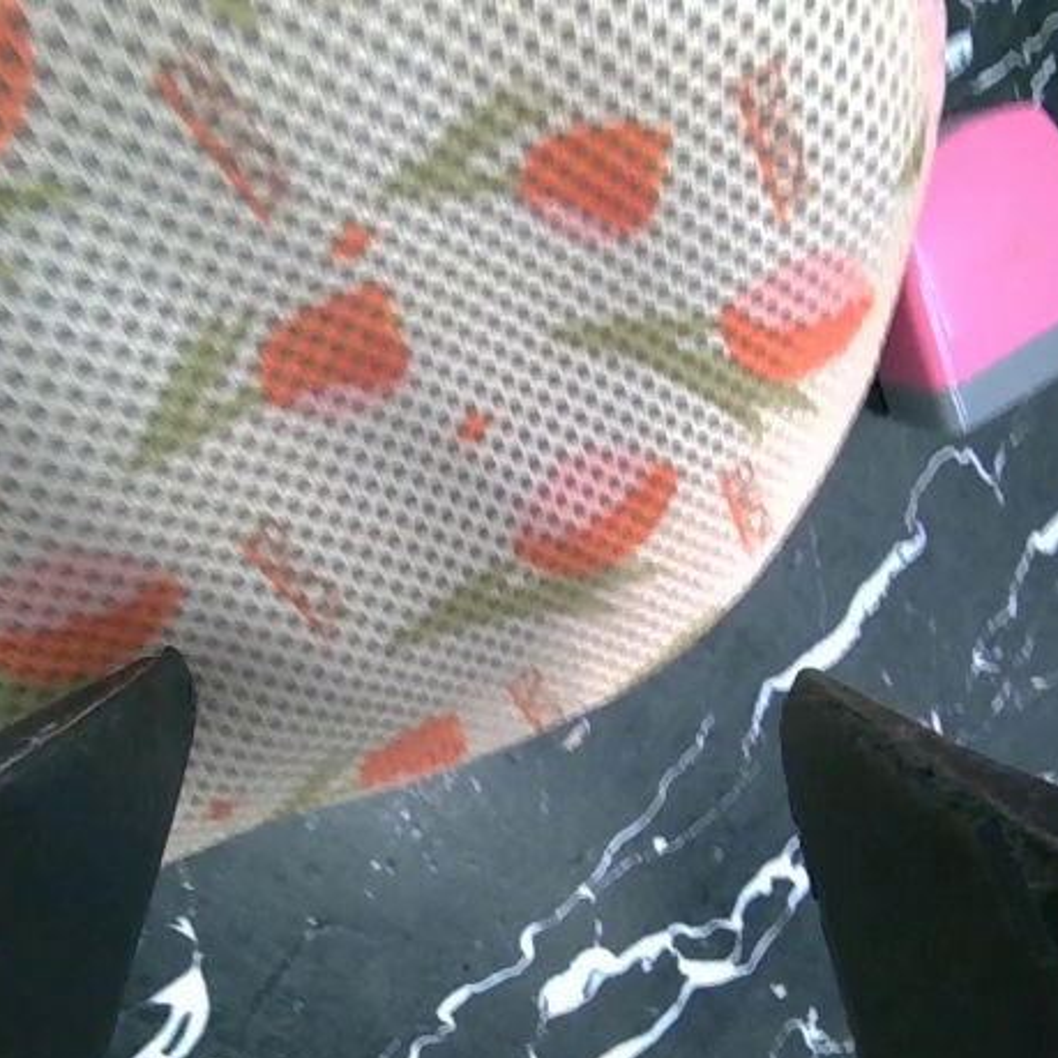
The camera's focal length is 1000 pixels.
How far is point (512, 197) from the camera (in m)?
0.133
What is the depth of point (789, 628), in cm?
21.9
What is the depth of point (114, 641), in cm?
13.8
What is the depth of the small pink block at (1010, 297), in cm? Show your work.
Physical span ~ 5.6 cm
Endpoints: (976, 427), (1057, 126)
Apparent span = sqrt((1057 - 976)**2 + (427 - 126)**2) = 312 px
Distance = focal length * physical span / apparent span = 1000 * 5.6 / 312 = 17.9 cm
